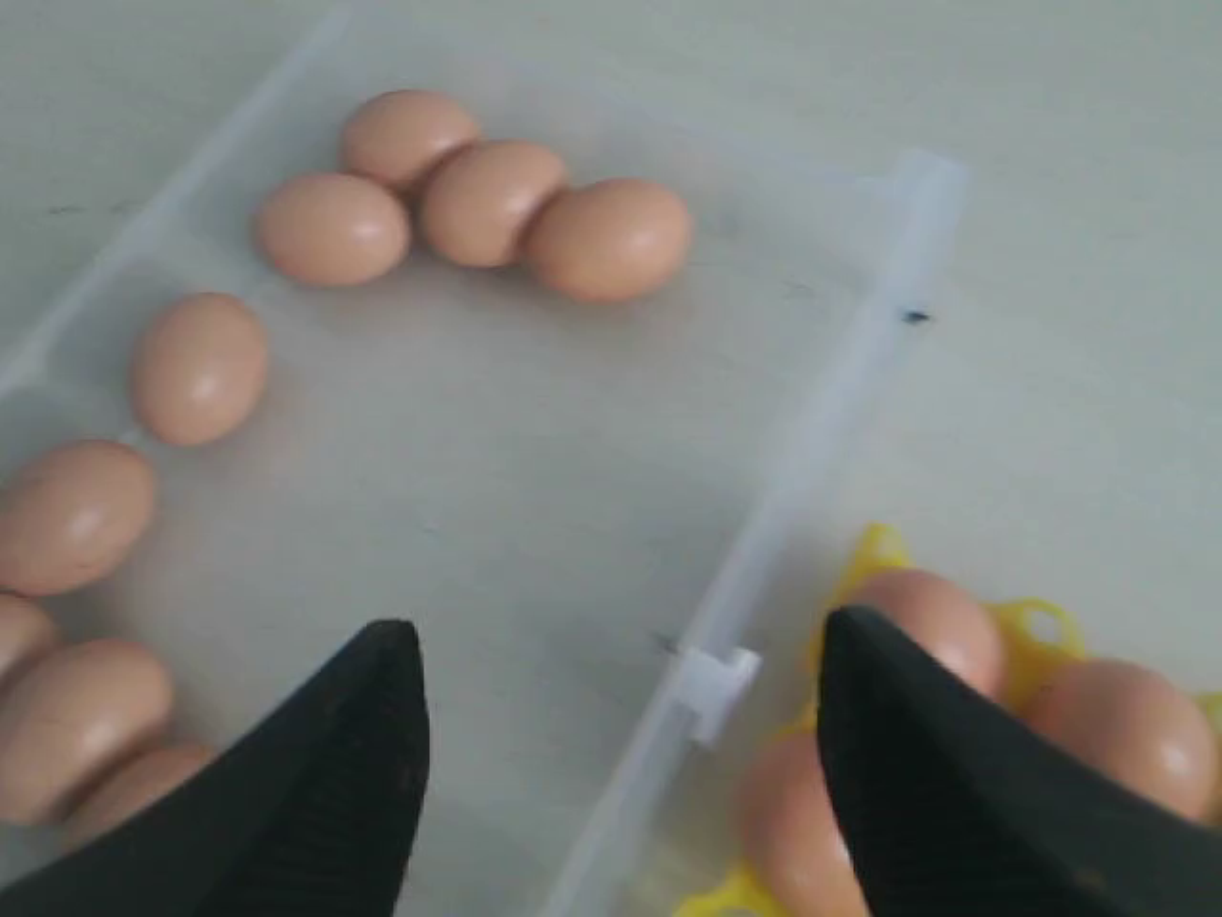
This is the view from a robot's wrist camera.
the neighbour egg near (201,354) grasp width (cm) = 4.3
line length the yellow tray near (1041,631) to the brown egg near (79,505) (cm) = 28.1
